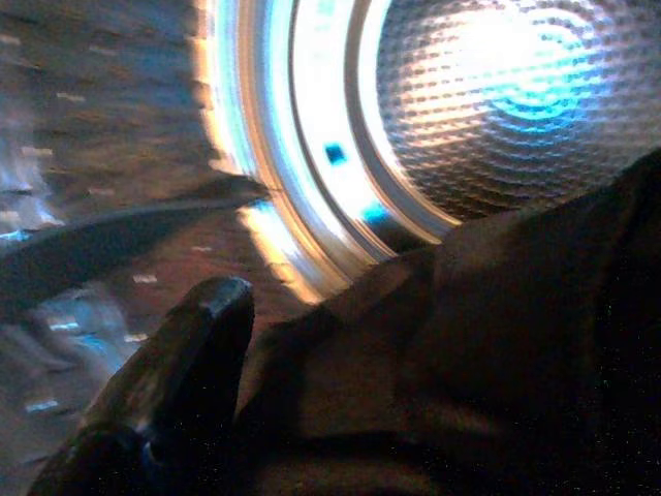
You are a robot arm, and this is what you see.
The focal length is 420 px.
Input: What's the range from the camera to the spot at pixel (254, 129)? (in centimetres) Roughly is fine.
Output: 44 cm
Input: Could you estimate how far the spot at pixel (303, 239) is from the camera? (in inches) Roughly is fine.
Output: 18 in
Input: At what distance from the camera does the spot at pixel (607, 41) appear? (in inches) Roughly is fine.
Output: 14 in
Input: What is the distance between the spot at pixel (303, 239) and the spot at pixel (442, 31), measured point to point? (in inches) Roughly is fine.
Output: 10 in
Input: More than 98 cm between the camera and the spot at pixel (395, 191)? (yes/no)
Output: No
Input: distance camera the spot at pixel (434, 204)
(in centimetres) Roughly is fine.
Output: 45 cm
